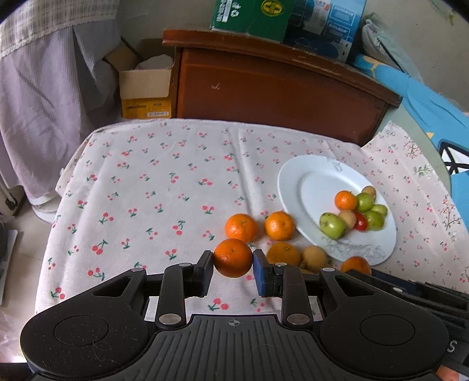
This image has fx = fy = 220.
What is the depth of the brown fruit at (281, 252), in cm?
21.3
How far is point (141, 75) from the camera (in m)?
0.393
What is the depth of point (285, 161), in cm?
33.8
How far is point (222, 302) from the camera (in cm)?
17.9
